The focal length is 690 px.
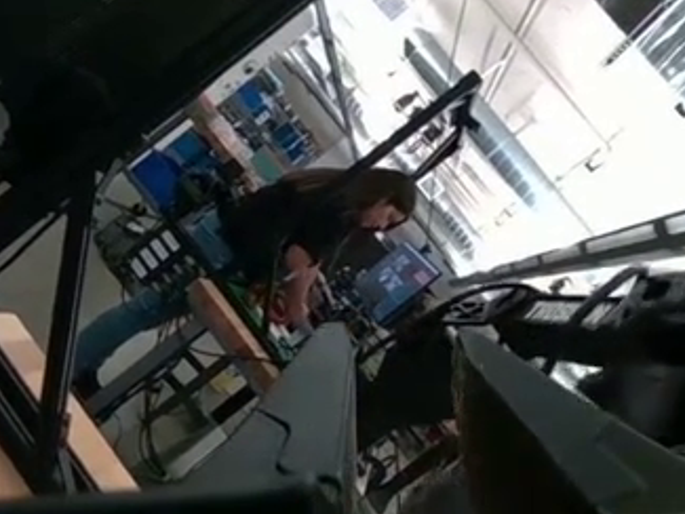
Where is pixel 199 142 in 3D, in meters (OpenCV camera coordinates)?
(-0.790, -0.635, 3.781)

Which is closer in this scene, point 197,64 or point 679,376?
point 679,376

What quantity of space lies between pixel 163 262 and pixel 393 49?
9.372 ft

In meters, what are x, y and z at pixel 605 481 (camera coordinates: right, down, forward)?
(0.024, 0.020, 0.061)

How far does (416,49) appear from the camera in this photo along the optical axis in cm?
456.9

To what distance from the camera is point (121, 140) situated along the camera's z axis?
0.72 m

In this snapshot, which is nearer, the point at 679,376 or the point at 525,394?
the point at 525,394

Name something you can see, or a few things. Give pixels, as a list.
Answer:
- person (306,226)

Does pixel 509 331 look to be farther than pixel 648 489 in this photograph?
Yes

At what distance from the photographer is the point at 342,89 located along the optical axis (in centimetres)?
457.7

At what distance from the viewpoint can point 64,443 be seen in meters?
0.69

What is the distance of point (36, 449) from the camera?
67.6 centimetres

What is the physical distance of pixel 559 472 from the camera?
0.206 ft

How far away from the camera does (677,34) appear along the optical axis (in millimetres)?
2626

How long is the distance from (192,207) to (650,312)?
2.02 meters

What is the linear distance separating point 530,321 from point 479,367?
475mm

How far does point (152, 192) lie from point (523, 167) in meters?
2.49

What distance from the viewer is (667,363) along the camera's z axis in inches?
14.17
